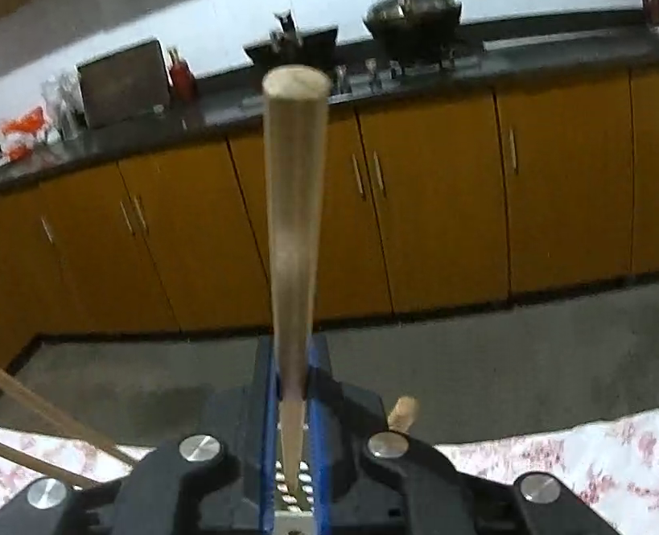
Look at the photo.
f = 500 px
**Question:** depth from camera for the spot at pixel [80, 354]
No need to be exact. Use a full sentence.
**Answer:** The distance from the camera to the spot at pixel [80, 354] is 1.8 m.

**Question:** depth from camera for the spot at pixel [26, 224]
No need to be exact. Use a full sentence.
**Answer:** The distance from the camera to the spot at pixel [26, 224] is 1.6 m.

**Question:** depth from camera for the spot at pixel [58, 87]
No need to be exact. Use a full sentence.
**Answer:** The distance from the camera to the spot at pixel [58, 87] is 1.8 m.

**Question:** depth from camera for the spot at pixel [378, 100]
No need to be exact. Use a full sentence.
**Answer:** The distance from the camera to the spot at pixel [378, 100] is 1.3 m.

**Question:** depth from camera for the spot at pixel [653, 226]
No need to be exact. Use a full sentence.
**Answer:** The distance from the camera to the spot at pixel [653, 226] is 1.3 m.

